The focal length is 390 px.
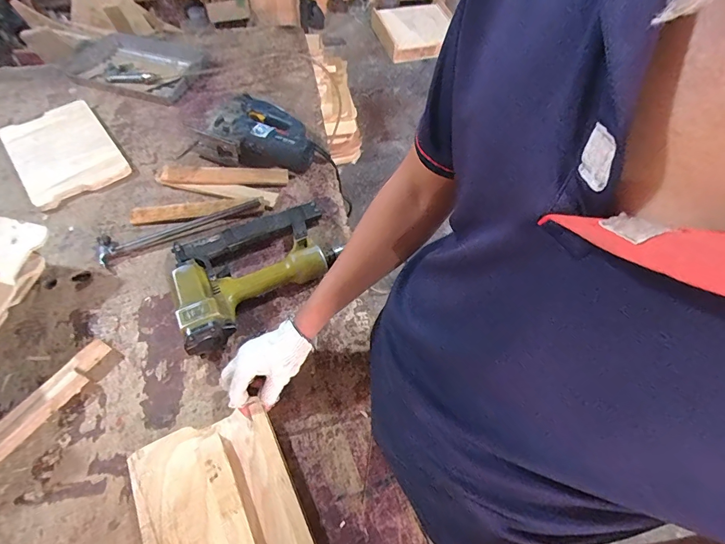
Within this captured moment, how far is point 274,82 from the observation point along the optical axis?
950mm

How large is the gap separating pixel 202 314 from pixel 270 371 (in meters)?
0.14

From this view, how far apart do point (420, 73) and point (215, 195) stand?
1.71 metres

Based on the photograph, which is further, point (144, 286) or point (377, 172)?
point (377, 172)

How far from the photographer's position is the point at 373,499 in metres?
0.51

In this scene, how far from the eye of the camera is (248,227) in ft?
2.31

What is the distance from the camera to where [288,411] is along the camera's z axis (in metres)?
0.57

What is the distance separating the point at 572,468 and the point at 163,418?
21.03 inches

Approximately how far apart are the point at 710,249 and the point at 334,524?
1.695 feet

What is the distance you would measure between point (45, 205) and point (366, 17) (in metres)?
2.04

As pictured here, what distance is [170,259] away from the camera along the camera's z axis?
69.4cm

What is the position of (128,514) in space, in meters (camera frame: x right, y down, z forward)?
(-0.301, 0.311, 0.497)

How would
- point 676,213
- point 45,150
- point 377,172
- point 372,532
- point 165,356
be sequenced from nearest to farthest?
point 676,213 < point 372,532 < point 165,356 < point 45,150 < point 377,172

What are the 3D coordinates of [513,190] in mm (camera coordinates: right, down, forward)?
(90, -49, 231)

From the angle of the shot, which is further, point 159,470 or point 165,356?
point 165,356

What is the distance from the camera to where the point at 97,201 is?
770 millimetres

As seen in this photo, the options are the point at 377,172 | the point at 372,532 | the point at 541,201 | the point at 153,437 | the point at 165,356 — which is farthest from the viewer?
the point at 377,172

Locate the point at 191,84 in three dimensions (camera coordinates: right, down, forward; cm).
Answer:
(-41.2, -45.2, 93.2)

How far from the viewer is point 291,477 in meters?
0.52

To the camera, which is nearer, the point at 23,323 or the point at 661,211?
the point at 661,211

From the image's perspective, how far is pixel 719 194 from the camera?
0.14 metres

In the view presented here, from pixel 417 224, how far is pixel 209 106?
69.2 centimetres

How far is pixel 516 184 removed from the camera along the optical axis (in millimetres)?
228
